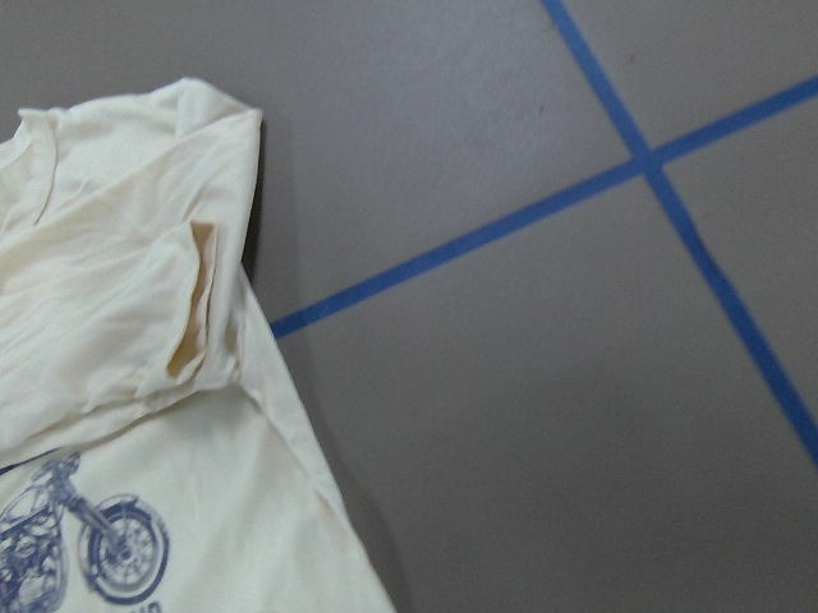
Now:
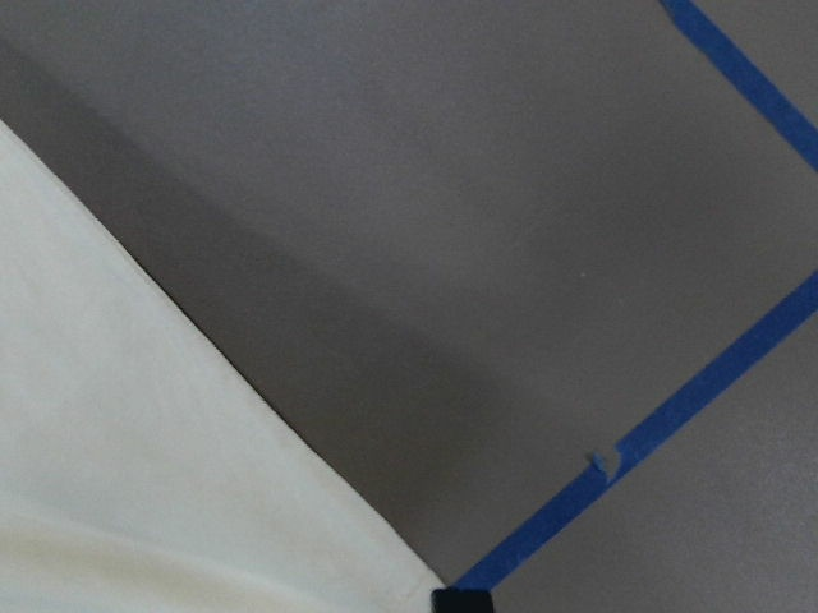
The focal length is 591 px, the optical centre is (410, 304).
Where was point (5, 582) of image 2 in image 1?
out of view
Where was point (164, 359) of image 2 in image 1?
out of view
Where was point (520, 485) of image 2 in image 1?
out of view
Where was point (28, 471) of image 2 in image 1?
out of view
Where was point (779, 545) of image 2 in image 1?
out of view
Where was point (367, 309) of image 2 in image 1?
out of view
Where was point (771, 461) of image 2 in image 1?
out of view
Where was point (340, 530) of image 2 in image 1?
out of view
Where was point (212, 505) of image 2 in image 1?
out of view
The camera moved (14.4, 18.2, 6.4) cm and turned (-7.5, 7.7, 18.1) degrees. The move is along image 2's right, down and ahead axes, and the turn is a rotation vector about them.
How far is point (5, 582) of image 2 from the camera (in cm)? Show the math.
In image 1: out of view, so can't triangulate
Depth by eye ≈ 20.4 cm
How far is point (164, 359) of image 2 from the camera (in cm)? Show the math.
In image 1: out of view, so can't triangulate
Depth by eye ≈ 21.8 cm
